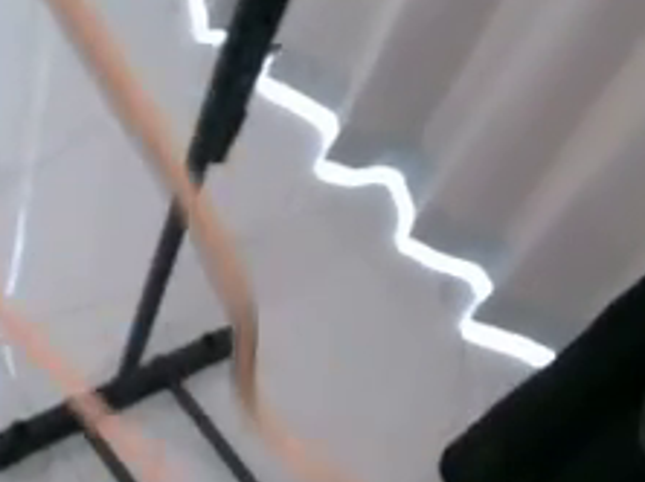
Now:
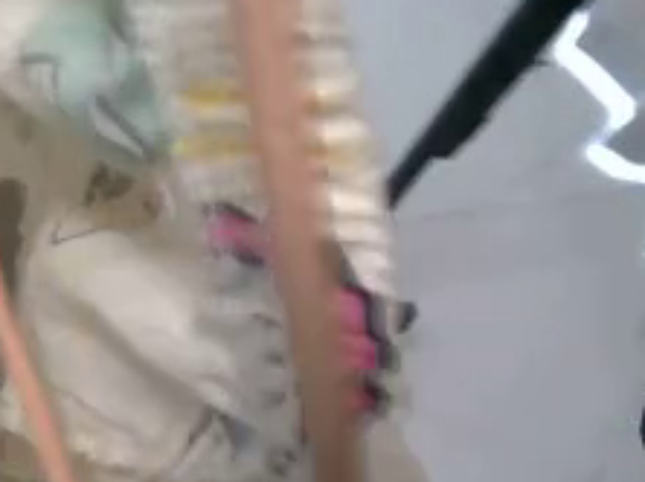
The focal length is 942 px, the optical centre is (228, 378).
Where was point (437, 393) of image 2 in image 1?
[258, 411]
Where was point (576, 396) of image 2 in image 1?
[380, 377]
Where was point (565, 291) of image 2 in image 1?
[339, 290]
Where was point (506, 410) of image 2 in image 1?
[325, 408]
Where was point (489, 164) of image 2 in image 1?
[237, 199]
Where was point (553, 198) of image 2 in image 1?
[302, 214]
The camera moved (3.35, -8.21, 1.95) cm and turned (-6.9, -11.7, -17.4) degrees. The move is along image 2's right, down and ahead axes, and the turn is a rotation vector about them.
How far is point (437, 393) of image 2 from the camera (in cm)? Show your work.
Match in image 1: (258, 411)
Lens distortion: small
Corrected for the turn = (258, 411) rotated by (6.9, 11.7, 17.4) degrees = (458, 335)
Shift in y = 335 - 393 = -58 px
Pixels from centre = 335 - 378 = -43 px
Depth = (focal length × move down - pixels from centre × move ahead) / shift = (942 × (-8.21) - (-43) × 1.95) / (-58) = (-7733.82 - (-83.85)) / (-58) = -7649.97 / (-58) = 131.9 cm
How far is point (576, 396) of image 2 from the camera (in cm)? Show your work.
Match in image 1: (380, 377)
Lens distortion: small
Corrected for the turn = (380, 377) rotated by (6.9, 11.7, 17.4) degrees = (596, 340)
Shift in y = 340 - 396 = -56 px
Pixels from centre = 340 - 378 = -38 px
Depth = (focal length × move down - pixels from centre × move ahead) / shift = (942 × (-8.21) - (-38) × 1.95) / (-56) = (-7733.82 - (-74.1)) / (-56) = -7659.72 / (-56) = 136.8 cm
